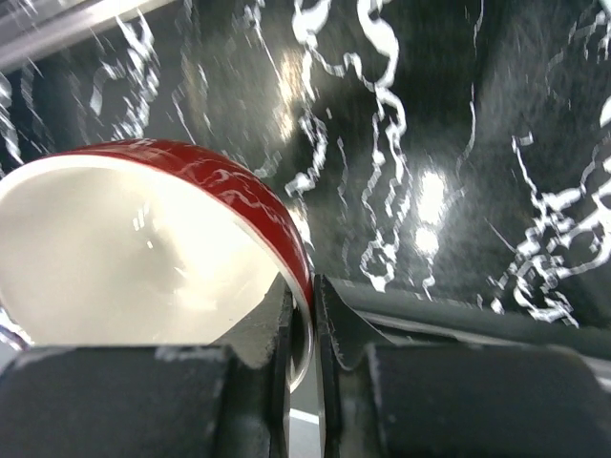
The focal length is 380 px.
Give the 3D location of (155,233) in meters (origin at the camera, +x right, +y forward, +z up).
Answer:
(-0.070, 0.170, 0.000)

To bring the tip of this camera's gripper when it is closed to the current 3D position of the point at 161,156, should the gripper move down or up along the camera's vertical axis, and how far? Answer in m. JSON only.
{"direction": "up", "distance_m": 0.041}

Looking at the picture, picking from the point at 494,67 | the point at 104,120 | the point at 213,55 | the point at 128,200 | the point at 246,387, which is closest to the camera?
the point at 246,387

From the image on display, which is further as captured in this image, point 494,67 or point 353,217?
point 353,217

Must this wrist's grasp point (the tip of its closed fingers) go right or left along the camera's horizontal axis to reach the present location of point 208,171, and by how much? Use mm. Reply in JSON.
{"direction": "left", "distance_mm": 27}

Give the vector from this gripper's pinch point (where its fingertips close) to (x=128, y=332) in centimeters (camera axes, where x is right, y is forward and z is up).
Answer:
(-8.1, 2.0, -2.6)

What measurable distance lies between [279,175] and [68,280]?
0.155 metres

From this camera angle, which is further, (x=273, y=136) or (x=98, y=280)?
(x=273, y=136)

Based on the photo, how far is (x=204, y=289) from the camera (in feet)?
0.585

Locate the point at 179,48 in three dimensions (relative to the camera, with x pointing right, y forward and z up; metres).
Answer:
(-0.089, 0.255, 0.127)

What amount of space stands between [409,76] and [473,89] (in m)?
0.037

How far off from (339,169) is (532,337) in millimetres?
185

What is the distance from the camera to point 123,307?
0.170 m

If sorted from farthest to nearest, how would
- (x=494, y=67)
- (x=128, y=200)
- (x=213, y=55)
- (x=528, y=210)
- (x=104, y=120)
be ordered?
1. (x=104, y=120)
2. (x=213, y=55)
3. (x=528, y=210)
4. (x=494, y=67)
5. (x=128, y=200)

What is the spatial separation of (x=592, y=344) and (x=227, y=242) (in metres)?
0.258

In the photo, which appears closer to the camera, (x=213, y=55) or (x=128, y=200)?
(x=128, y=200)

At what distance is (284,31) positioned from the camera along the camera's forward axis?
0.230 m

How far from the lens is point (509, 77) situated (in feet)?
0.669

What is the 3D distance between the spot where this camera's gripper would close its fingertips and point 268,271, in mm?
20

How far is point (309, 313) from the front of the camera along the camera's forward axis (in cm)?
11.7

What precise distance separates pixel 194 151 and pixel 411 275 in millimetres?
201

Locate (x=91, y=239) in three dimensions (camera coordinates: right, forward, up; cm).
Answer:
(-9.2, 15.6, -0.3)

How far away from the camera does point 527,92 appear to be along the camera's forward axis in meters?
0.204

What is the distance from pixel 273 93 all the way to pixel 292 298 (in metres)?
0.174

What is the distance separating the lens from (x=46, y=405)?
31mm

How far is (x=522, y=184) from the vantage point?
22.5 cm

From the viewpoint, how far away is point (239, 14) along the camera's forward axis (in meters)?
0.234
